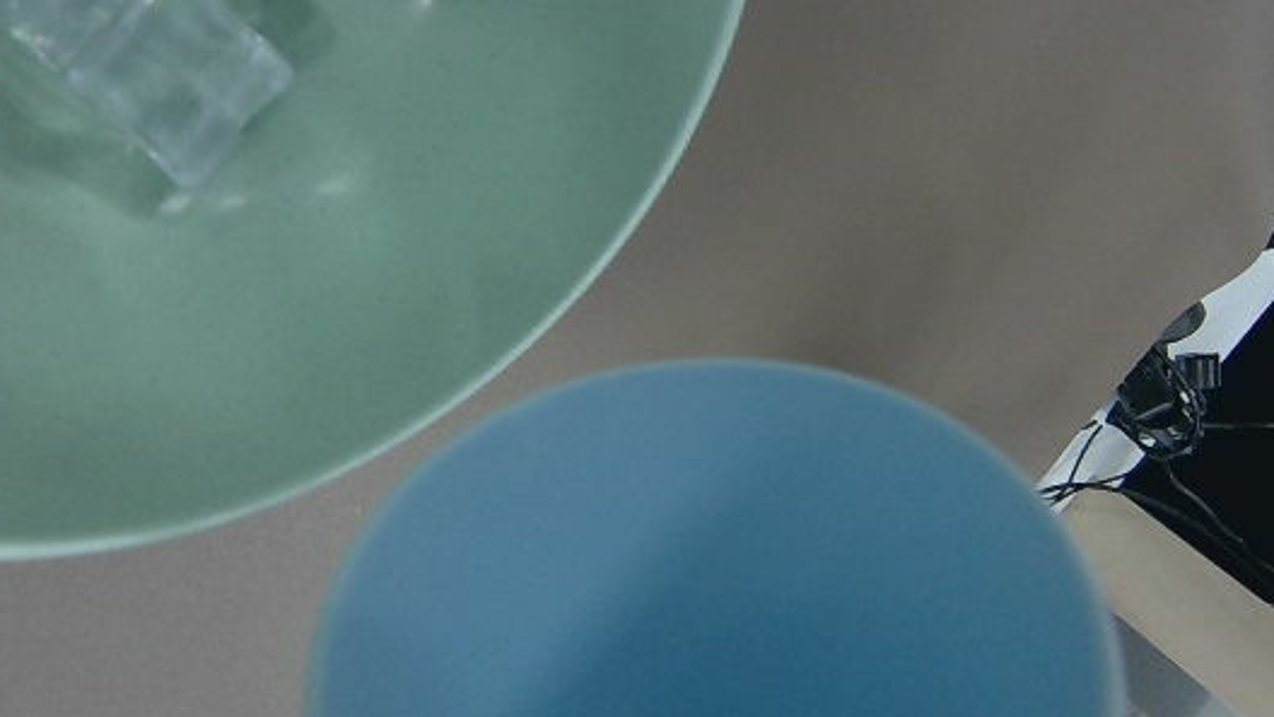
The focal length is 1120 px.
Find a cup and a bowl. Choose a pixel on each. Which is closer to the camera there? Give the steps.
Cup: at (725, 595), depth ≈ 14.7 cm
Bowl: at (529, 63), depth ≈ 17.3 cm
Depths: 14.7 < 17.3
Closer to the camera: cup
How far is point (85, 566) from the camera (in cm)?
21.2
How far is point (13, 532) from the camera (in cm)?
12.4
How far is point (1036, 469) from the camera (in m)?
0.573
